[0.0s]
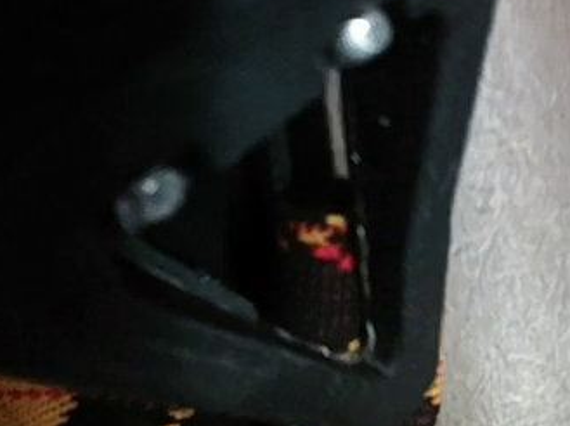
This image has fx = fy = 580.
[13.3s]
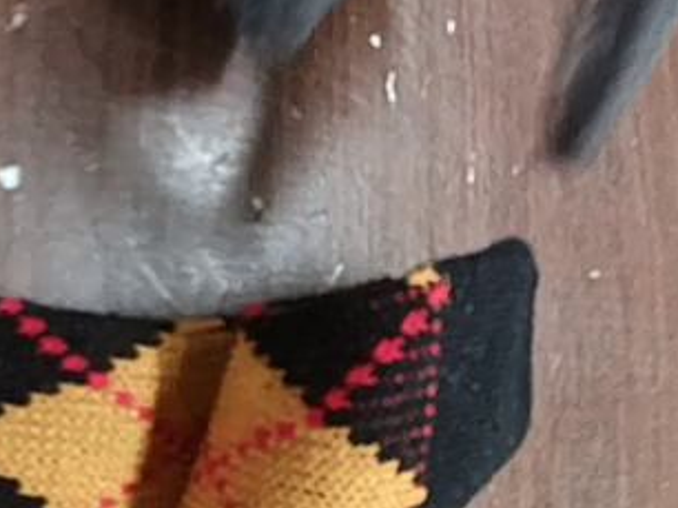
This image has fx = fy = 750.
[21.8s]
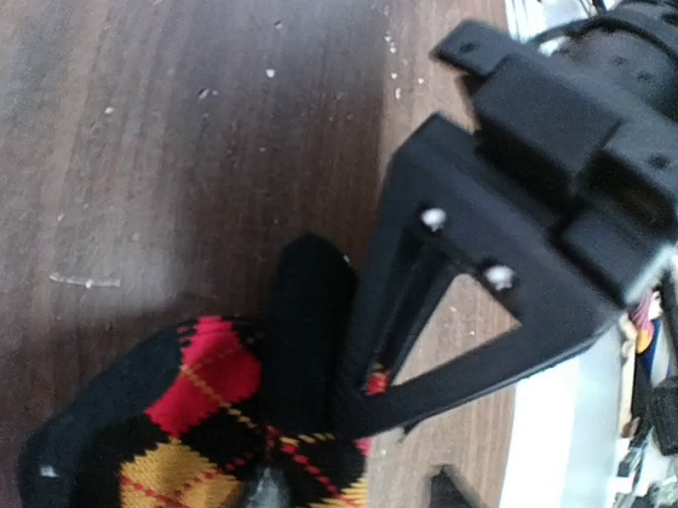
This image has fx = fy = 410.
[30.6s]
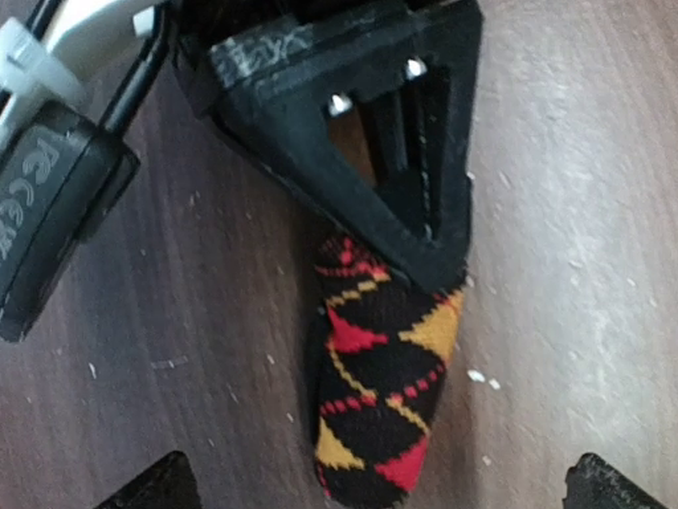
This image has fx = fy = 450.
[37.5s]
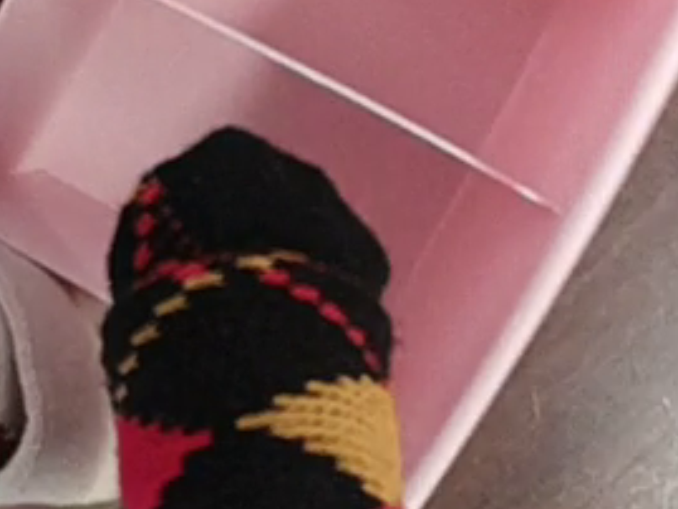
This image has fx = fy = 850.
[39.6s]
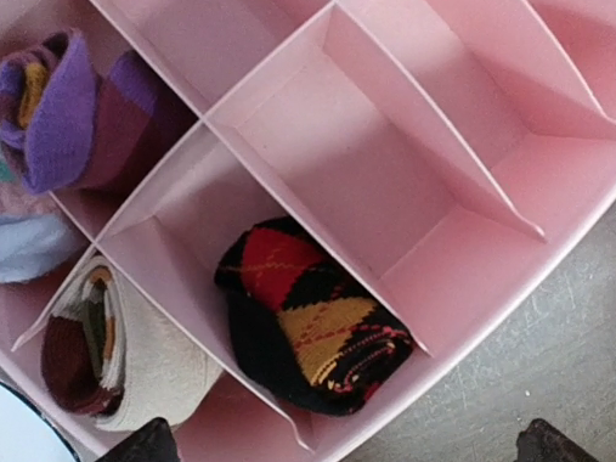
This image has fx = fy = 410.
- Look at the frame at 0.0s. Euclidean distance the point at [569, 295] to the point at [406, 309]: 5cm
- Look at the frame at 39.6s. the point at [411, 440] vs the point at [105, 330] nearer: The point at [105, 330]
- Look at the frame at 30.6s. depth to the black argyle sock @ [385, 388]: 12cm
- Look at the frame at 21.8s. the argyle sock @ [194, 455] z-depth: 9cm
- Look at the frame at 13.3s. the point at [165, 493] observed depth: 9cm
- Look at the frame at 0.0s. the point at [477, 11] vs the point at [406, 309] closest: The point at [477, 11]
